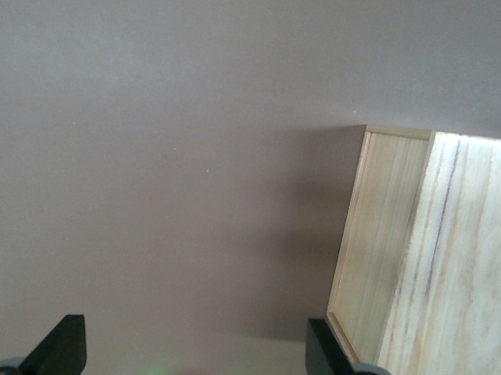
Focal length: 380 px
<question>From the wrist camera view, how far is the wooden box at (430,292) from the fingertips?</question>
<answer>39.2 centimetres</answer>
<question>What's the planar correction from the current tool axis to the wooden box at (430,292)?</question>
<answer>26.4 centimetres right, 7.6 centimetres down</answer>
